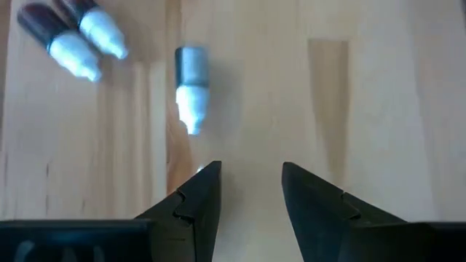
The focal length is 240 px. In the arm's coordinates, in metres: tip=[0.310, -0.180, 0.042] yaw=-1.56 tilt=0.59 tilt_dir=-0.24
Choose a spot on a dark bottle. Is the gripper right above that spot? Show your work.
Dark bottle: at (191, 84)
Going straight down, the gripper lands at: (242, 176)
Error right in the image ≈ -0.031 m
Error up in the image ≈ 0.049 m
Image right, in the arm's axes = (cos(yaw), sin(yaw)) = (cos(-1.56), sin(-1.56)) = (0.011, -1.000)
Image up, in the arm's axes = (-sin(yaw), cos(yaw)) = (1.000, 0.011)
Move = error right × image right + error up × image up = -0.031 × (0.011, -1.000) + 0.049 × (1.000, 0.011) = (0.049, 0.032) m
Goal = tip + move = (0.310, -0.180) + (0.049, 0.032) = (0.359, -0.148) m
Distance to move = √(0.049² + 0.032²) = 0.059 m
Lined up (within 0.02 m)? 0.059 ≥ 0.02, so no
